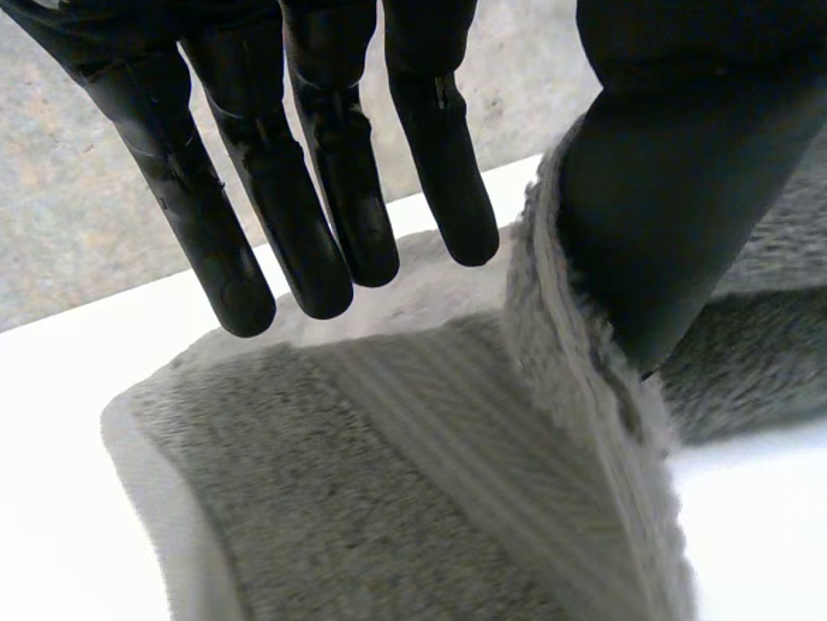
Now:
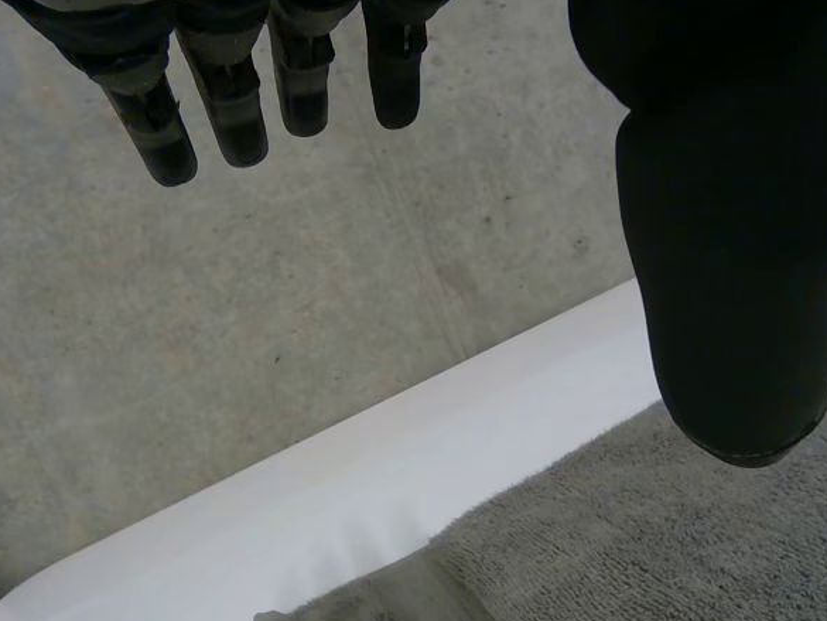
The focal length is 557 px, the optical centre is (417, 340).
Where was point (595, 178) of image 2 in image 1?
[521, 34]
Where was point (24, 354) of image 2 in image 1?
out of view
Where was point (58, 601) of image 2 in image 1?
out of view
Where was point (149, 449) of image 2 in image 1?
[4, 262]
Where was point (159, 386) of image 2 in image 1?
[13, 197]
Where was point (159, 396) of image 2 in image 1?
[13, 207]
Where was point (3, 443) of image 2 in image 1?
out of view
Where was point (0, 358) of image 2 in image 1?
out of view
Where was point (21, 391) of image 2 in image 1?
out of view
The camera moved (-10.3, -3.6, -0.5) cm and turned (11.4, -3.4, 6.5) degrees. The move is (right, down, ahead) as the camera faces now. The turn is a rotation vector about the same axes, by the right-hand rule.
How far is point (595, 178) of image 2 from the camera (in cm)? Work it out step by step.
Same point in image 1: (521, 34)
Lens distortion: small
Corrected for the turn = (521, 34) rotated by (-11.4, 3.4, -6.5) degrees = (518, 153)
Shift in x = 518 - 595 = -77 px
Pixels from centre = 518 - 417 = 101 px
Depth = (focal length × move right - pixels from centre × move ahead) / shift = (557 × (-10.3) - 101 × (-0.5)) / (-77) = (-5737.1 - (-50.5)) / (-77) = -5686.6 / (-77) = 73.9 cm
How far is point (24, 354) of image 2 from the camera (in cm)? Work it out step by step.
Same point in image 1: out of view, so can't triangulate
Depth by eye ≈ 56.8 cm
